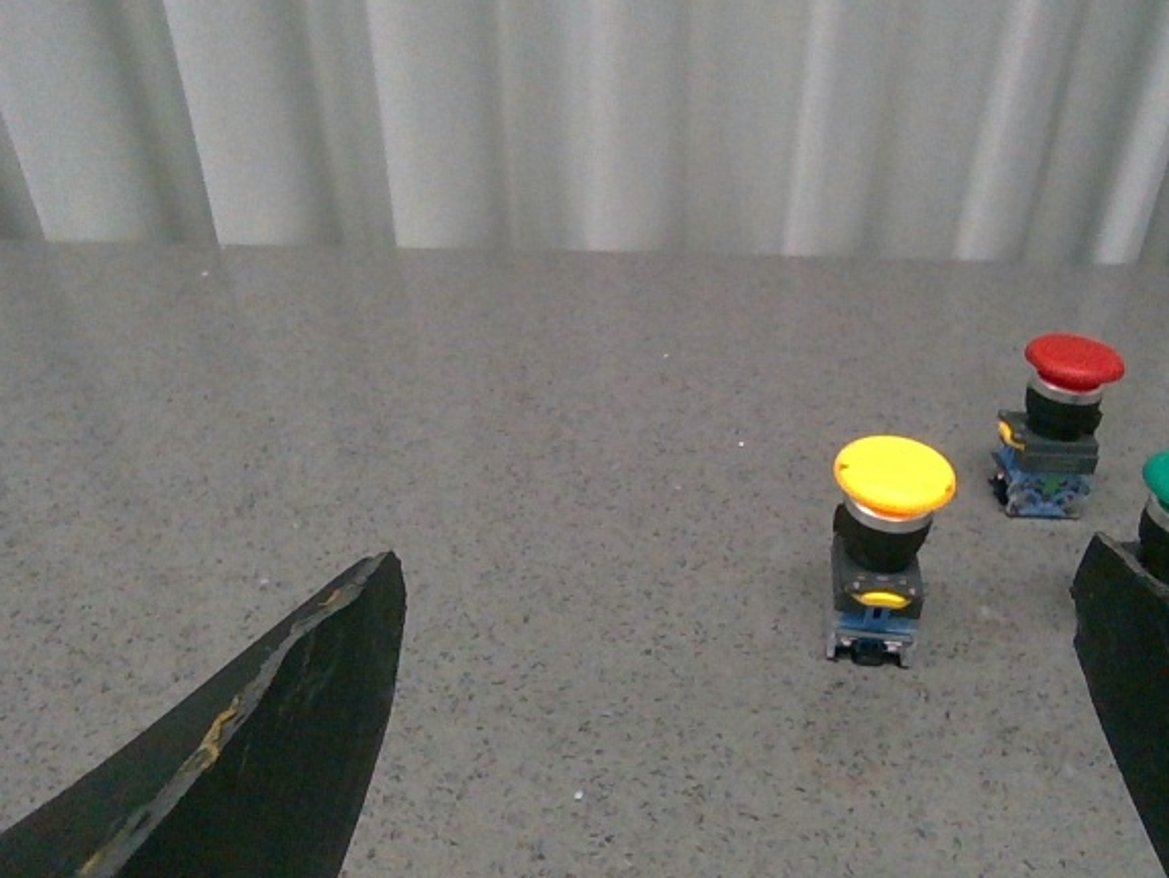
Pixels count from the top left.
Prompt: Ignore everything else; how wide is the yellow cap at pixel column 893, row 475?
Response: 3.8 centimeters

